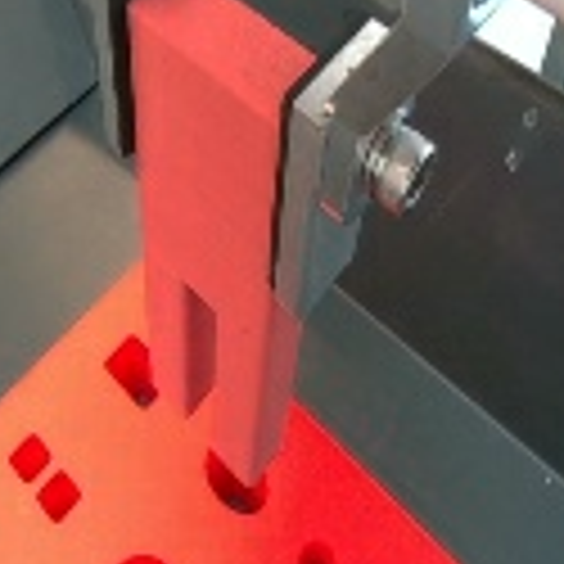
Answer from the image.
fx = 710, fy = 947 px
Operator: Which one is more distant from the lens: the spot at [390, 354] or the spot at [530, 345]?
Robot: spot at [390, 354]
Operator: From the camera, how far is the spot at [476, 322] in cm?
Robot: 42.8
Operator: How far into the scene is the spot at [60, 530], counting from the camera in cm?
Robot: 34.5
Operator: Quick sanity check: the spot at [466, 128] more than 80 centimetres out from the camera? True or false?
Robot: False
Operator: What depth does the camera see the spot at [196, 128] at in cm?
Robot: 13.1
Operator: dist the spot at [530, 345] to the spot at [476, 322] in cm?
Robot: 3.2
